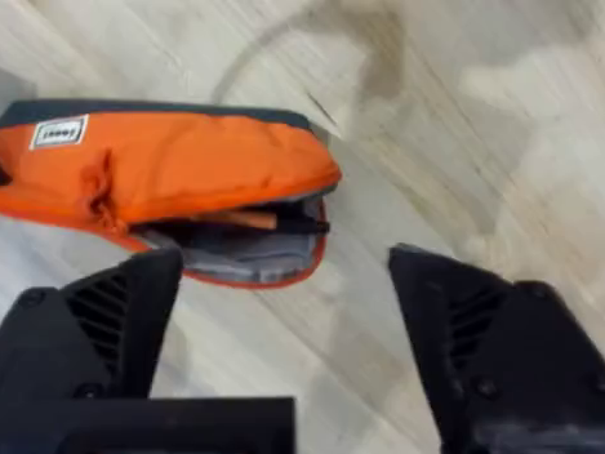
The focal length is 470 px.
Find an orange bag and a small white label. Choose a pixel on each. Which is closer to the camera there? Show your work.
Orange bag: pixel (203, 179), depth ≈ 25.0 cm
Small white label: pixel (59, 133), depth ≈ 28.8 cm
Comparison: 25.0 < 28.8
Closer: orange bag
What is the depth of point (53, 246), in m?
0.37
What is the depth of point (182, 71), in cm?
30.8
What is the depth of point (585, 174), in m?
0.31
